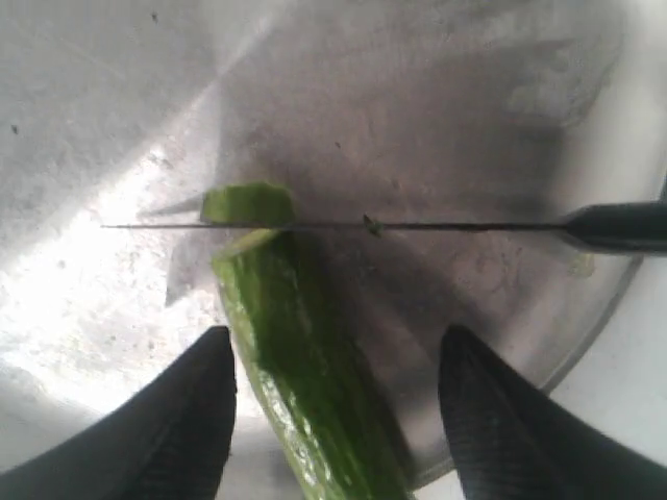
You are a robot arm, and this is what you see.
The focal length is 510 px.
**Question:** What's the depth to the steel plate located at <448, 116>, in inches? Leave out the unit.
**Answer:** 5.8

**Question:** Point to the knife, then give the depth in inches.
**Answer:** <314, 225>, 5.8 in

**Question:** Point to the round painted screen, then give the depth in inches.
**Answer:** Not in this picture.

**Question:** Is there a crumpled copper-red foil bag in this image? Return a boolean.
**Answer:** False

